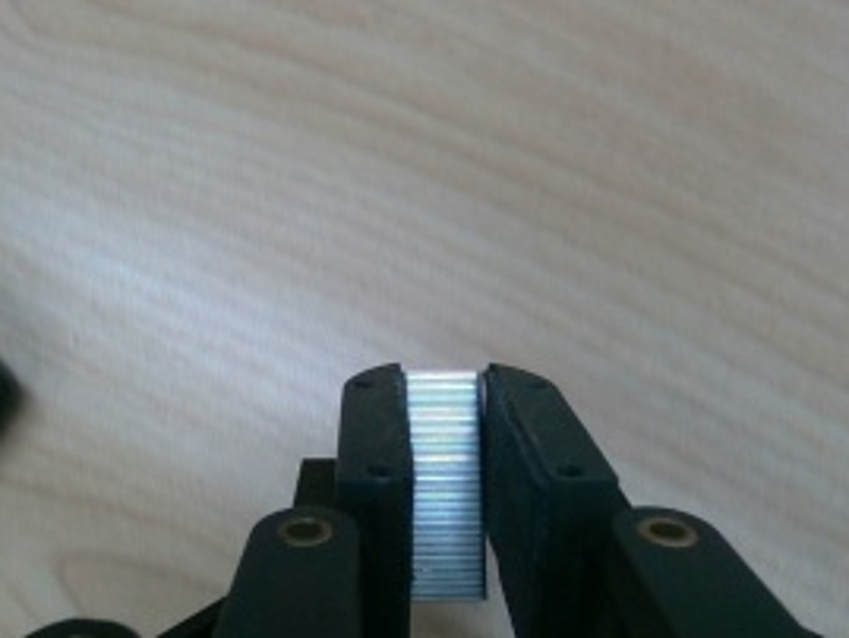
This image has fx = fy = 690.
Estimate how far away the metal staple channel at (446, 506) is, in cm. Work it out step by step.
Physical span ≈ 3.3 cm
Endpoints: (444, 373), (448, 597)
Apparent span = √((448 − 444)² + (597 − 373)²) = 224 px
Depth = focal length × physical span / apparent span = 690 × 3.3 / 224 = 10.2 cm
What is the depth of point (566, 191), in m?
0.150
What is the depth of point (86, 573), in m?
0.127
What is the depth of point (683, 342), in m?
0.140
